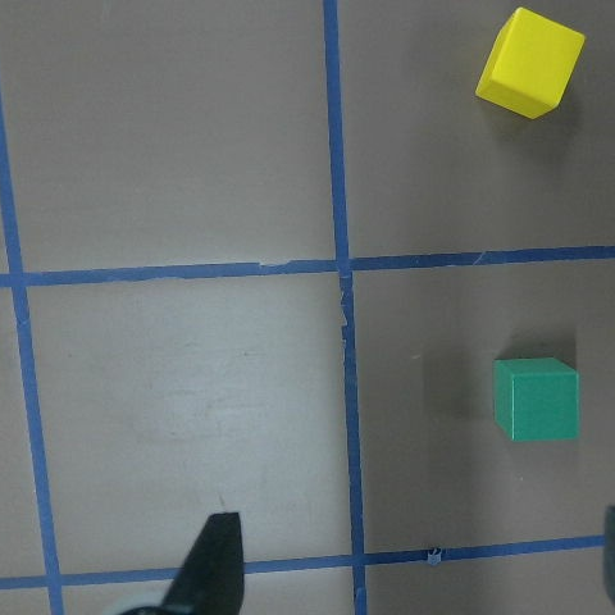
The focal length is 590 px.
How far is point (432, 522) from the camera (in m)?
0.48
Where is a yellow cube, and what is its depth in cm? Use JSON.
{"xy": [529, 62], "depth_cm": 38.6}
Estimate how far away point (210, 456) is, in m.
0.46
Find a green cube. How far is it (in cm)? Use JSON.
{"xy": [534, 399], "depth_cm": 41.6}
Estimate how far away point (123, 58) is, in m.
0.41
